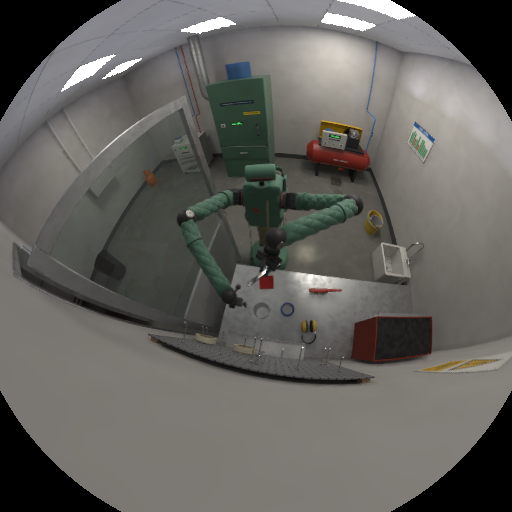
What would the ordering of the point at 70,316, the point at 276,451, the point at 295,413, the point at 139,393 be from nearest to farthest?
the point at 276,451, the point at 139,393, the point at 295,413, the point at 70,316

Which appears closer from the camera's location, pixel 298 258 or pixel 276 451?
pixel 276 451

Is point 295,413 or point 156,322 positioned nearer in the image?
point 295,413

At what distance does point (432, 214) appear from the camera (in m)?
1.33

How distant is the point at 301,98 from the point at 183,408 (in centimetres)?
391.6

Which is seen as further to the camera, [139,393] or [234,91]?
[234,91]

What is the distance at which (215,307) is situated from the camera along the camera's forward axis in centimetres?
182.8

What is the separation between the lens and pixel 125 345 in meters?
0.30

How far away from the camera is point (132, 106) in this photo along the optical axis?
234.3 cm

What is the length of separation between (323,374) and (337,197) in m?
0.84

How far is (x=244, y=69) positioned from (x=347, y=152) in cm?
231.8

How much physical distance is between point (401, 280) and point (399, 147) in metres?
2.27

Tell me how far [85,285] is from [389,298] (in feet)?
6.81

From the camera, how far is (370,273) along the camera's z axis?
2.18 m

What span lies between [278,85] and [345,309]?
3701 millimetres

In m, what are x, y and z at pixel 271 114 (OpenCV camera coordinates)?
(0.286, -2.614, 2.469)

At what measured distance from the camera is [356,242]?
2439 millimetres

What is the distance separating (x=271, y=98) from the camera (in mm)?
2254

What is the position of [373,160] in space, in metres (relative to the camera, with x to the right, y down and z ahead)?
(2.719, -2.210, 2.962)

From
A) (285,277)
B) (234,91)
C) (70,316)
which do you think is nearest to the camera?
(70,316)

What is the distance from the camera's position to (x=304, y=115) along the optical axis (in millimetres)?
2576

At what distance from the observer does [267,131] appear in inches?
92.85

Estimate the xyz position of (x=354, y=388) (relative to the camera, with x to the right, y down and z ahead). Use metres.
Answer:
(0.260, 0.349, 0.313)
